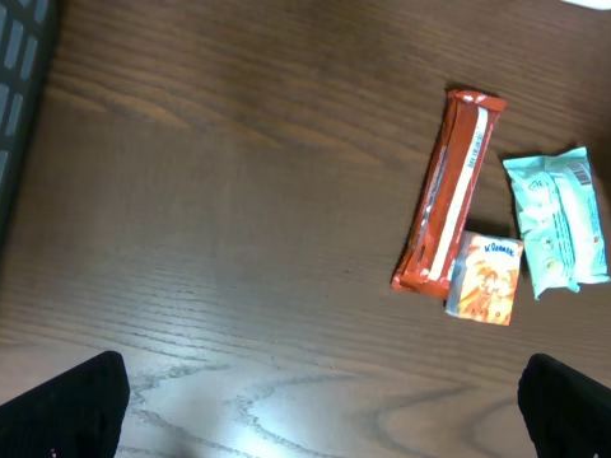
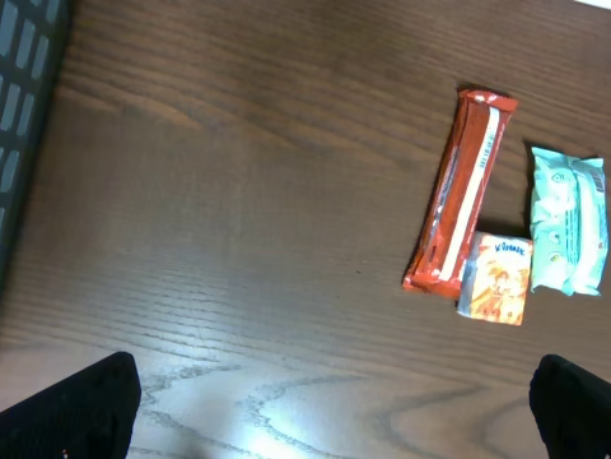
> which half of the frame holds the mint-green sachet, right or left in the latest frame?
right
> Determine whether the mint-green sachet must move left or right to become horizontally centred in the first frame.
left
